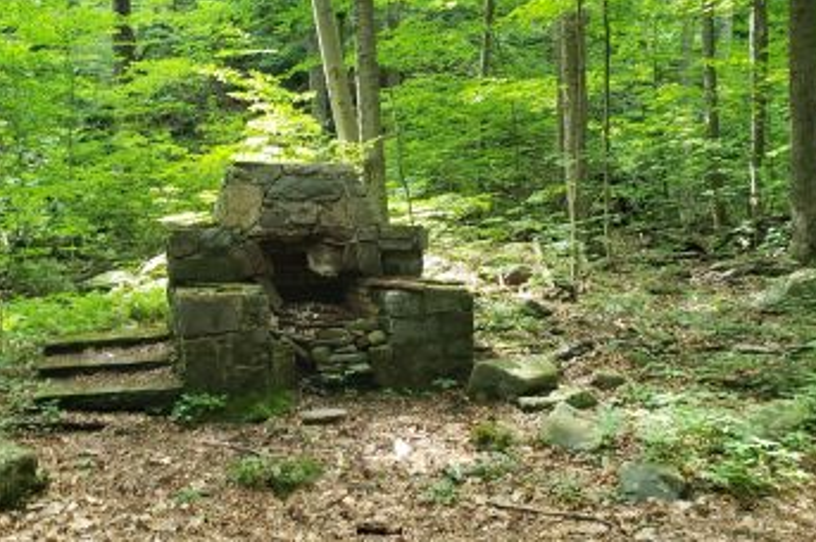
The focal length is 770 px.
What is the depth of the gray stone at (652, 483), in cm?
437.5
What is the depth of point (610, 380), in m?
6.289
